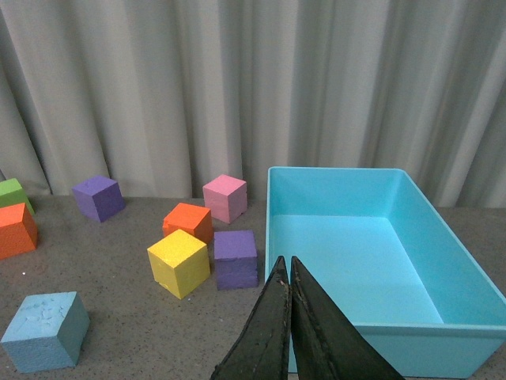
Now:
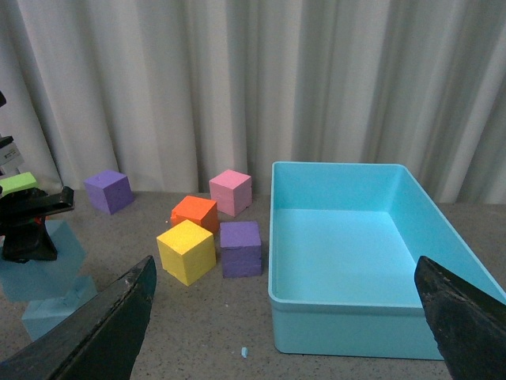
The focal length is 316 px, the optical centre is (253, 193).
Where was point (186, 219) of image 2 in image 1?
[179, 229]
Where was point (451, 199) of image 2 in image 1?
[451, 203]
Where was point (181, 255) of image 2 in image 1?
[173, 268]
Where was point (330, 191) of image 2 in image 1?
[328, 197]
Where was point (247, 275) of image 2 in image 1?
[242, 287]
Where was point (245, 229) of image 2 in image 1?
[240, 238]
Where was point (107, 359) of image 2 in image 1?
on the gripper
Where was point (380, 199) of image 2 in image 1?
[379, 204]
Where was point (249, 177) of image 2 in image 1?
[244, 183]
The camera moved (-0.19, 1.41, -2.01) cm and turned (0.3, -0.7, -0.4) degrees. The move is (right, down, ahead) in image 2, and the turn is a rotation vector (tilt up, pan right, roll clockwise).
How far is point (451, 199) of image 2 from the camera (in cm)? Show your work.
Match in image 1: (451, 203)
Lens distortion: small
With the camera's turn undone = (451, 203) rotated by (-0.3, 0.7, 0.4) degrees = (456, 206)
Shift in y = 206 - 199 = 7 px, too small to triangulate
Estimated depth ~ 67.8 cm
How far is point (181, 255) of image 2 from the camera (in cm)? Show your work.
Match in image 1: (173, 268)
Lens distortion: small
With the camera's turn undone = (173, 268) rotated by (-0.3, 0.7, 0.4) degrees = (176, 269)
Shift in y = 269 - 255 = 14 px
Pixels from centre = 269 - 193 = 76 px
Depth = (focal length * move down - pixels from centre * move ahead) / shift = (316 * 1.41 - 76 * (-2.01)) / 14 = (445.56 - (-152.76)) / 14 = 598.32 / 14 = 42.7 cm
